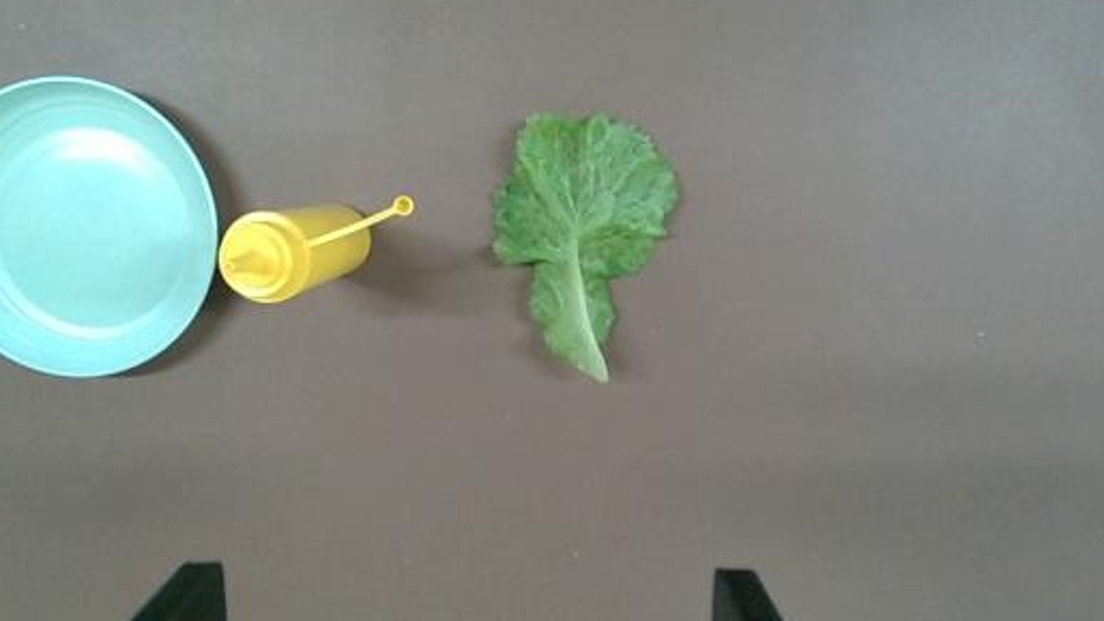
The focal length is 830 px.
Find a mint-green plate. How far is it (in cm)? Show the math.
Position in the image: (69, 207)
Edge pixels: (70, 78), (70, 374)
Apparent size = 374 - 78 = 296 px
Actual size ≈ 19.8 cm
Depth = focal length · actual size / apparent size = 830 · 19.8 / 296 = 55.5 cm
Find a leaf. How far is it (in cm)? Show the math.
Position in the image: (591, 190)
Edge pixels: (537, 319), (618, 122)
Apparent size = √((618 - 537)² + (319 - 122)²) = 213 px
Actual size ≈ 13.8 cm
Depth = focal length · actual size / apparent size = 830 · 13.8 / 213 = 53.8 cm
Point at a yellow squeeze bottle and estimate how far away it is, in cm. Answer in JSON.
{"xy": [280, 254], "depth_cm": 41.4}
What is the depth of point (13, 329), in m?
0.565
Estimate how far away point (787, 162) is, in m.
0.548
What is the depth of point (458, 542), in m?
0.589
